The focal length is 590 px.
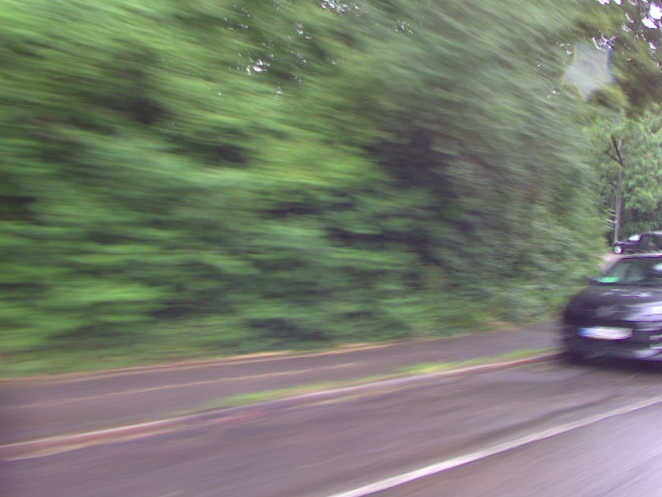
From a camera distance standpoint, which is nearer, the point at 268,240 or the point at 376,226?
the point at 268,240

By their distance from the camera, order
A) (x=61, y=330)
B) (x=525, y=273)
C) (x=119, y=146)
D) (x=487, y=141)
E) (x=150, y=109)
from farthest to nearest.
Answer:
(x=525, y=273) → (x=487, y=141) → (x=150, y=109) → (x=61, y=330) → (x=119, y=146)

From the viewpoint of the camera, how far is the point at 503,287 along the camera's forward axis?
11560 mm

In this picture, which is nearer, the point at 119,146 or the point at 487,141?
the point at 119,146

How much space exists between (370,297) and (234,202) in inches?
117

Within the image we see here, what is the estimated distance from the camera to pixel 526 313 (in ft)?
37.1

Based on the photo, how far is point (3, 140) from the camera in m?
5.96

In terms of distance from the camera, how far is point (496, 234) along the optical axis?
420 inches

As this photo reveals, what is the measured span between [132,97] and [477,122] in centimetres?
435

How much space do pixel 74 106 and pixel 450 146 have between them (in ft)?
15.2

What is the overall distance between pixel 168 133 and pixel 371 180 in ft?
9.43

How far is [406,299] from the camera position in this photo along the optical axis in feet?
30.0

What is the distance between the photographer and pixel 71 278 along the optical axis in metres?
6.43

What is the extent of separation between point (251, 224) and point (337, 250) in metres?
1.41

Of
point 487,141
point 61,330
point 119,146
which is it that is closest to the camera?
point 119,146

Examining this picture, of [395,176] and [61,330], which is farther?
[395,176]

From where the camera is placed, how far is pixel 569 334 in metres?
8.20

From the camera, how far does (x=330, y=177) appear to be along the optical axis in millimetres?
7797

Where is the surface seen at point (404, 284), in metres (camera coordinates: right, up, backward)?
(1.12, -0.52, -8.96)

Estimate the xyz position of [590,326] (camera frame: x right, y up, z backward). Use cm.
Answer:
(340, -98, -770)

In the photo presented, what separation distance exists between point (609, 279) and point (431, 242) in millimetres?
2746

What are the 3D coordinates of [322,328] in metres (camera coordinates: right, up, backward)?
(-0.12, -1.06, -8.27)

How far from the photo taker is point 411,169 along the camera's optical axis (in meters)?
9.10
